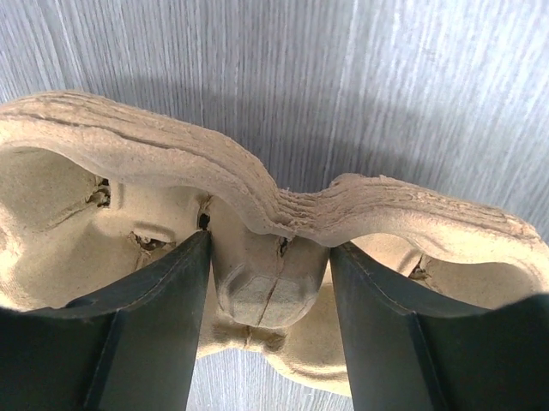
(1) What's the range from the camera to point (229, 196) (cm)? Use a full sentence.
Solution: Point (229, 196) has a depth from the camera of 10.5 centimeters.
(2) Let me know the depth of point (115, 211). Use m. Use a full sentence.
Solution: Point (115, 211) is at a depth of 0.151 meters.
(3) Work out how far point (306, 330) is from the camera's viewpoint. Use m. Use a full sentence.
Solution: In this image, the depth of point (306, 330) is roughly 0.153 meters.
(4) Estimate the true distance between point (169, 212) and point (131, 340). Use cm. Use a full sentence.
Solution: The direct distance between point (169, 212) and point (131, 340) works out to 8.7 centimeters.
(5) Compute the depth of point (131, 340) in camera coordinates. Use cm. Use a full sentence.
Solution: Relative to the camera, point (131, 340) sits at a depth of 6.9 centimeters.
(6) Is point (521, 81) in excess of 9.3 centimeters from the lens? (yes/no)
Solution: yes
